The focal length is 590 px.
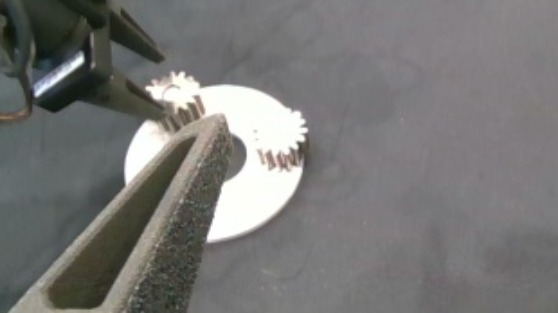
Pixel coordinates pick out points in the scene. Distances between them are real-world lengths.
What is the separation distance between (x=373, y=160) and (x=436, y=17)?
16.8 cm

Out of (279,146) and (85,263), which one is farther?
(279,146)

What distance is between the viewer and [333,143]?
1.569 feet

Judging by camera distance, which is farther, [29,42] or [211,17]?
[211,17]

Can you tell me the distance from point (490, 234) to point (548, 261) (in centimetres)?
4.7

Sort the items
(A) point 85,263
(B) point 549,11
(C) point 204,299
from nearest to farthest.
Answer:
(A) point 85,263
(C) point 204,299
(B) point 549,11

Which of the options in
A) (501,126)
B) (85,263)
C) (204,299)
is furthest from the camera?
(501,126)

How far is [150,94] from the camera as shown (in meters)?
0.464

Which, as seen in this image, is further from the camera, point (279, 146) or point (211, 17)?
point (211, 17)

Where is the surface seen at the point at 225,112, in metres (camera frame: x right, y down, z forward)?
(-0.040, -0.036, 0.498)

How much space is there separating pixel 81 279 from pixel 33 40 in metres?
0.309

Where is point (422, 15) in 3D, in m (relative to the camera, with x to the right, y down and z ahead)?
(0.135, -0.133, 0.536)

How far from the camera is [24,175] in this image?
0.505 meters

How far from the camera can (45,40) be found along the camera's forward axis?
1.231 ft

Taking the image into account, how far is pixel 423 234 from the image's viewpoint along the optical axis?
1.407 ft

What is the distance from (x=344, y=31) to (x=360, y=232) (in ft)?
0.657

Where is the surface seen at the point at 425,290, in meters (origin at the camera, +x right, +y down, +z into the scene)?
(0.105, 0.096, 0.408)

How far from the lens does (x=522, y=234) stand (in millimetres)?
416

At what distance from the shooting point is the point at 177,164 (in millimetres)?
114

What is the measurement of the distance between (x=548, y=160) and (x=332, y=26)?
230mm

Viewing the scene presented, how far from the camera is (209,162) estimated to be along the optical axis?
0.389ft

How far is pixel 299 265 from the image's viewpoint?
0.432 metres

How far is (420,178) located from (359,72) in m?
0.117
